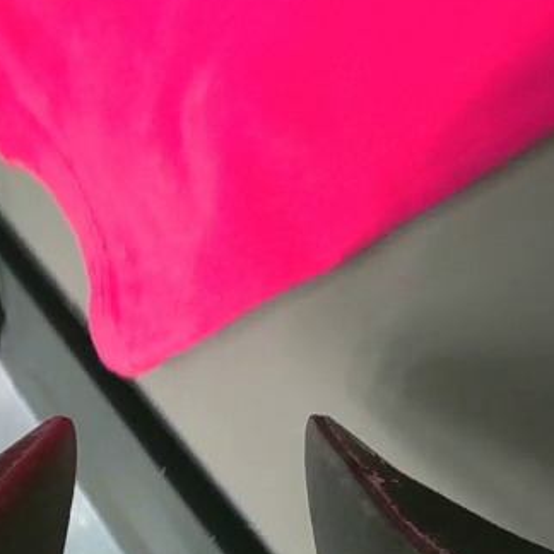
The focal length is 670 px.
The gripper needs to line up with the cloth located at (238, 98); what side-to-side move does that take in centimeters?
1.1 centimeters right

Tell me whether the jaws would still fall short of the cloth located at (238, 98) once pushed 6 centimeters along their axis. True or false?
False

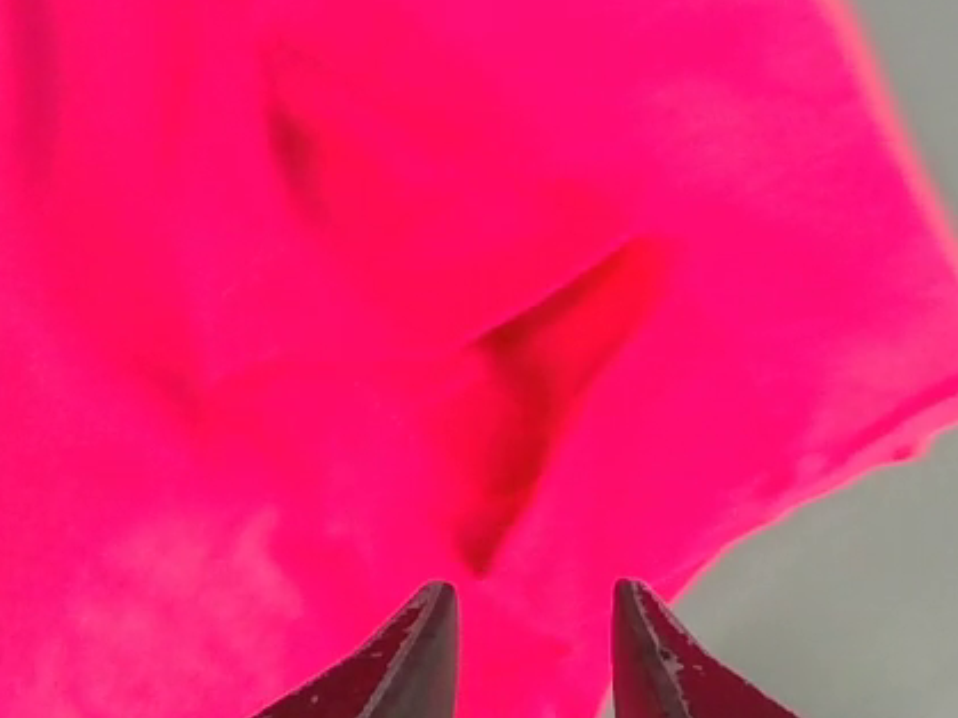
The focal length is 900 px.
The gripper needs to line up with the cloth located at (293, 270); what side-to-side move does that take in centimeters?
5.4 centimeters left

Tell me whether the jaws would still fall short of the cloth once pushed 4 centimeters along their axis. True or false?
True

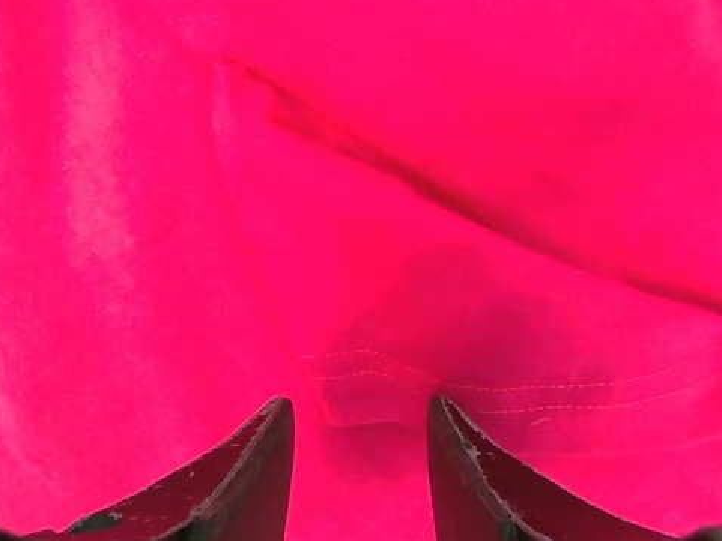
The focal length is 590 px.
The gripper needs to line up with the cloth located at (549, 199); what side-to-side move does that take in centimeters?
4.8 centimeters right

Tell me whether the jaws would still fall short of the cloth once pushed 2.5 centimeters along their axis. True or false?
True

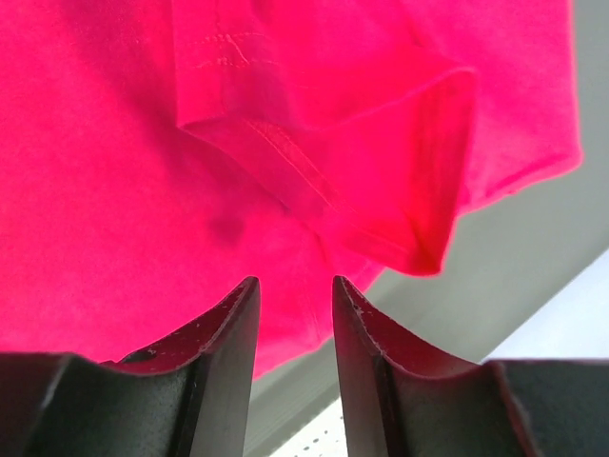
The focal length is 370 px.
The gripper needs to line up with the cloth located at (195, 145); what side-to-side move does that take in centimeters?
3.7 centimeters left

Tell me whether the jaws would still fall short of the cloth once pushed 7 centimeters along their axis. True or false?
False

